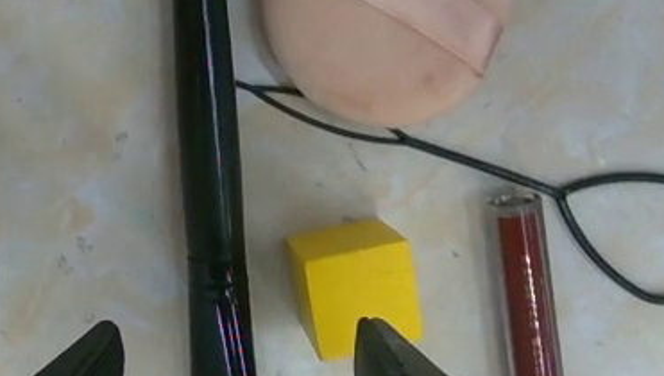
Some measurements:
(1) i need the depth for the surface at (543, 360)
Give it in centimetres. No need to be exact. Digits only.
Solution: 21
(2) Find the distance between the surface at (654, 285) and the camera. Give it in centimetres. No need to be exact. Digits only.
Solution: 22
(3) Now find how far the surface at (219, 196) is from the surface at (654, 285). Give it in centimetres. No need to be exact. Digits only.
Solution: 12
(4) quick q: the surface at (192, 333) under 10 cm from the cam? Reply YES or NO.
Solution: NO
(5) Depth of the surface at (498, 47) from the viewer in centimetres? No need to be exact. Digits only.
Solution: 20
